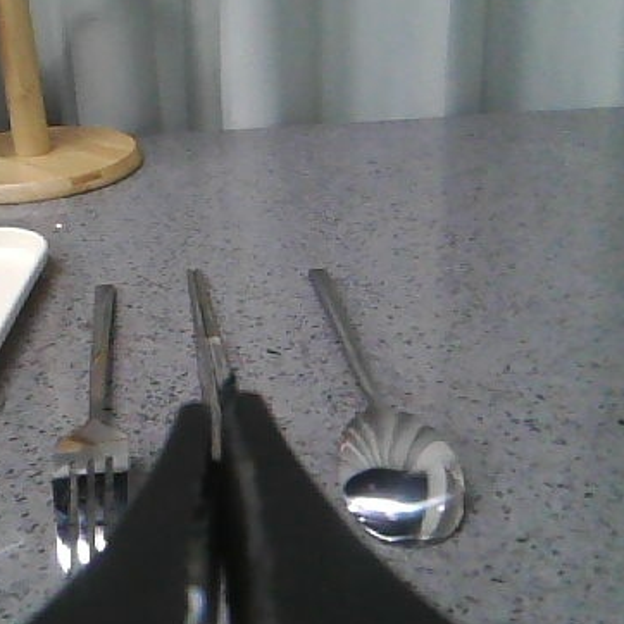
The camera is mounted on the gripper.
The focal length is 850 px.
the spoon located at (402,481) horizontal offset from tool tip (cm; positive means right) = +5.4
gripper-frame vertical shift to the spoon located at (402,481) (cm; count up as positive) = -8.7
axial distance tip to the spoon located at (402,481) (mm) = 111
